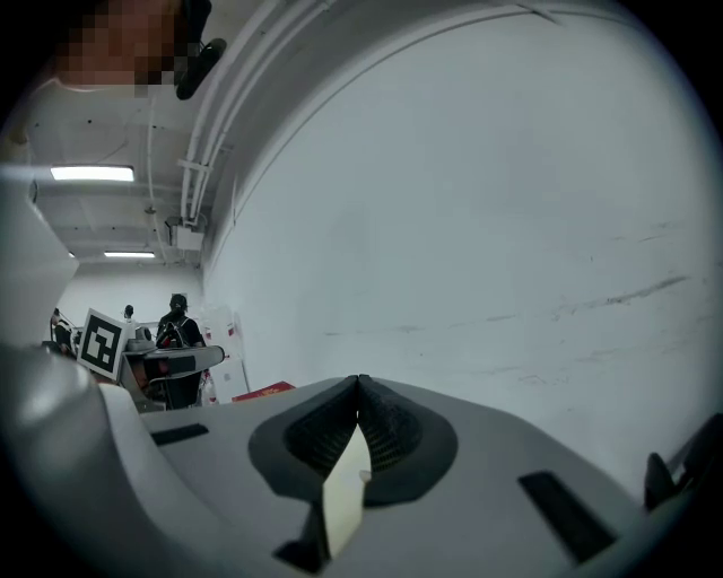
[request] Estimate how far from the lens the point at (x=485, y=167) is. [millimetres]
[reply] 269
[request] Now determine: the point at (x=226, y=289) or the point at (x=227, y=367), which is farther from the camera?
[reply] point at (x=226, y=289)
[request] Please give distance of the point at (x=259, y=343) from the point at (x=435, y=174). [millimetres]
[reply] 1176
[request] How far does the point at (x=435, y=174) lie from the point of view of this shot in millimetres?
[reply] 337
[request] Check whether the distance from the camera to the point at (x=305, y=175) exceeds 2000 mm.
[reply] Nope.
